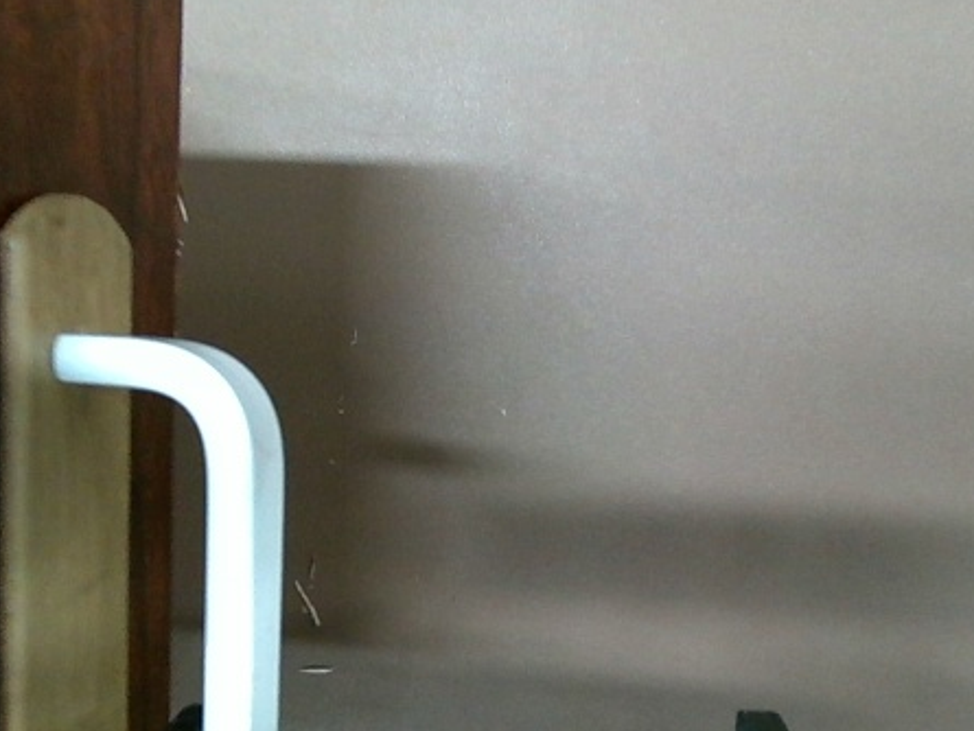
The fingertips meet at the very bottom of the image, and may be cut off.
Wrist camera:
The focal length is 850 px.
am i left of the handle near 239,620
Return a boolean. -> false
